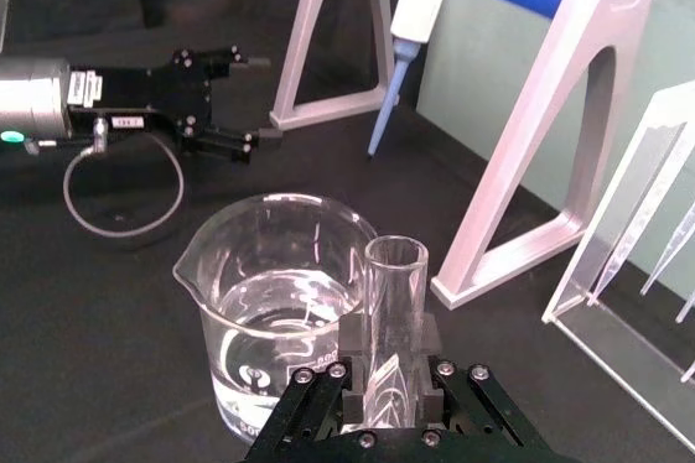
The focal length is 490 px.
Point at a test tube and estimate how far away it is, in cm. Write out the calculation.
Location: (393, 358)
Opposite edges: (366, 331), (420, 333)
Span in pixels = sqrt((420 - 366)**2 + (333 - 331)**2) = 54 px
Actual span ~ 1.6 cm
Depth = focal length * actual span / span in pixels = 490 * 1.6 / 54 = 14.5 cm
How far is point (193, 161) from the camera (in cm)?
48.4
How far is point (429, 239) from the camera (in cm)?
42.5
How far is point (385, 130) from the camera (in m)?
0.57
